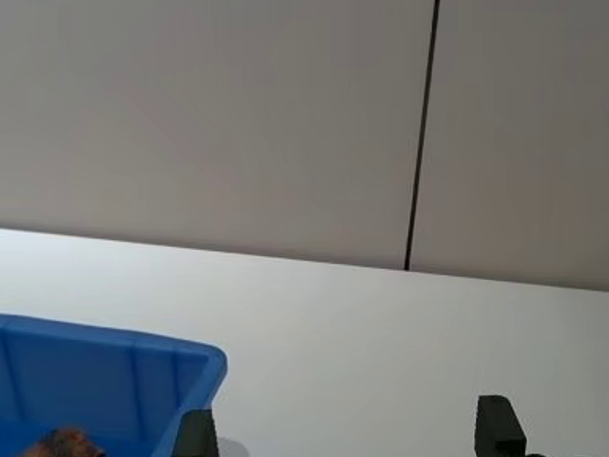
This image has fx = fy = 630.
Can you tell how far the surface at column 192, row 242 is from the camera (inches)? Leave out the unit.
23.6
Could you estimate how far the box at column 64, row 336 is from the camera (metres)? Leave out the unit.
0.335
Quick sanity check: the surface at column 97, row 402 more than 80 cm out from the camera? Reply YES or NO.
NO
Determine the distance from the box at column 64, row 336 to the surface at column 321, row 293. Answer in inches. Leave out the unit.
9.3
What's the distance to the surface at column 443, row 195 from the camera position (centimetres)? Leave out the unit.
53.4
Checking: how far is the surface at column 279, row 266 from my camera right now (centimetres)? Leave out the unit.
56.5
